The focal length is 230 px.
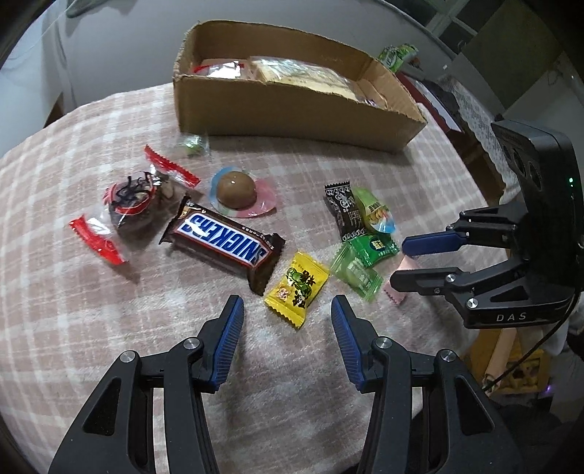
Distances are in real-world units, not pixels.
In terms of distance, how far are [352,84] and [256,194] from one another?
0.269 m

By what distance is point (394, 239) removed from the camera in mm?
194

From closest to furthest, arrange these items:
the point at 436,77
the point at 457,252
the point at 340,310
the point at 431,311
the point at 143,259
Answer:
the point at 340,310 → the point at 143,259 → the point at 431,311 → the point at 457,252 → the point at 436,77

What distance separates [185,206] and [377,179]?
0.186m

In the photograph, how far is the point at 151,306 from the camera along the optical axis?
0.119 m

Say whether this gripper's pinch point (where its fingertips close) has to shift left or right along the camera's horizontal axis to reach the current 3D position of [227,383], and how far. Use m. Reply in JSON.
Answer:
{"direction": "left", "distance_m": 0.037}

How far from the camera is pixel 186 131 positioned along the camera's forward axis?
0.522 ft

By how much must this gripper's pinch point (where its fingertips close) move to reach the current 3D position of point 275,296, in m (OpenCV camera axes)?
(-0.007, -0.001, 0.007)

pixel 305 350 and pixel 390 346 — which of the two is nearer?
pixel 390 346

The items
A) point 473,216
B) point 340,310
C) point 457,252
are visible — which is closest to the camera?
point 340,310

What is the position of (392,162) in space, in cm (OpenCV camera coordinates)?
(12.8, -9.7, 23.9)

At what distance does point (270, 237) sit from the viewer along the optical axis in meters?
0.147

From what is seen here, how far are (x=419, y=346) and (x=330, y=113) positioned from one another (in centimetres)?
22.2

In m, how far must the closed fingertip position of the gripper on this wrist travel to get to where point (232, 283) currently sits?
0.038

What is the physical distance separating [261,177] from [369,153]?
136 millimetres

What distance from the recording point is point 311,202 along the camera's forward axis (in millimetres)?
181

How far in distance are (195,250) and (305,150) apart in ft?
0.452

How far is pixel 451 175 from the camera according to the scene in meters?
0.289

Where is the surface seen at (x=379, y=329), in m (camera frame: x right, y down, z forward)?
(0.072, 0.069, 0.158)

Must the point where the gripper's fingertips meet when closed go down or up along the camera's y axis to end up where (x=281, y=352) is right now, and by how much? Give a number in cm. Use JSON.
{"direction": "down", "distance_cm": 3.6}

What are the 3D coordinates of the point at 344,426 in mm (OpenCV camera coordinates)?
(43, 138, 122)

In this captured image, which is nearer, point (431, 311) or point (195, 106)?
point (195, 106)

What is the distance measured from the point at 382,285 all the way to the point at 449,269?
0.061 metres

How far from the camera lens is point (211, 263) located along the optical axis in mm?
141

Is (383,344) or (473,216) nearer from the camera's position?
(383,344)

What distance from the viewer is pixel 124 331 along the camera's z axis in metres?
0.107

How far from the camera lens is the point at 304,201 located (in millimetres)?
180
